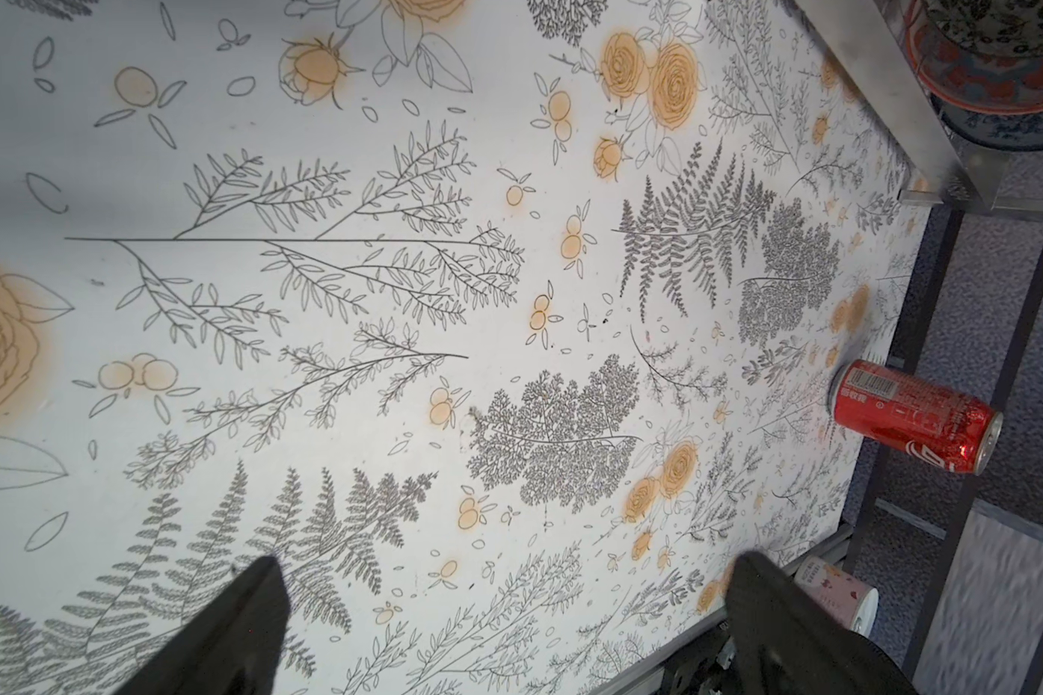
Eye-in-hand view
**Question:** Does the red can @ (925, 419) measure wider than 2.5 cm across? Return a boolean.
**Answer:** true

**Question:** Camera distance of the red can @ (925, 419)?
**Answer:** 43.4 cm

